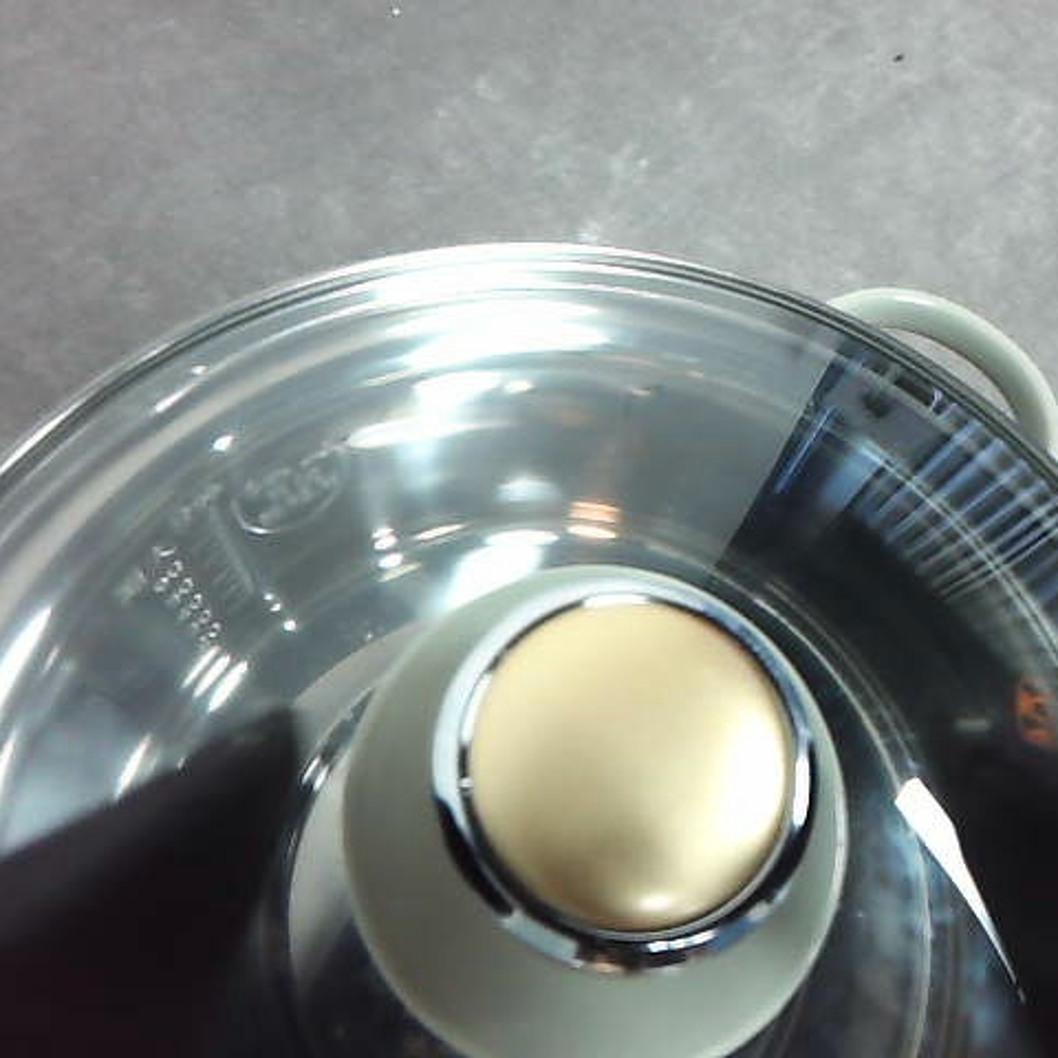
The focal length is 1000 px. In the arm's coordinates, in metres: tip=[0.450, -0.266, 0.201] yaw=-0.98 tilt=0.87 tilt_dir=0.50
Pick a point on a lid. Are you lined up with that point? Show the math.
Lid: pixel (223, 549)
Spot straight below the gripper: (612, 732)
Gap right in the image ~ -0.074 m
Gap up in the image ~ 0.055 m
Image right, in the arm's axes = (cos(yaw), sin(yaw)) = (cos(-0.98), sin(-0.98)) = (0.557, -0.830)
Image up, in the arm's axes = (-sin(yaw), cos(yaw)) = (0.830, 0.557)
Move = gap right * image right + gap up * image up = -0.074 * (0.557, -0.830) + 0.055 * (0.830, 0.557) = (0.004, 0.092) m
New position = tip + move = (0.450, -0.266) + (0.004, 0.092) = (0.454, -0.174) m
Distance to move = sqrt(0.004**2 + 0.092**2) = 0.092 m
Lined up (within 0.02 m)? 0.092 >= 0.02, so no
